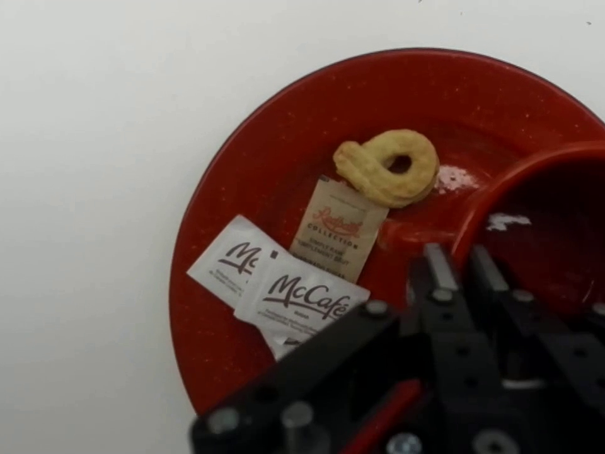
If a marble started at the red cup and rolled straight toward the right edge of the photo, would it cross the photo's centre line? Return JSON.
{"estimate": "no"}
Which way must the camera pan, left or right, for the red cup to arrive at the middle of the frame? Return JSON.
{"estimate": "right"}
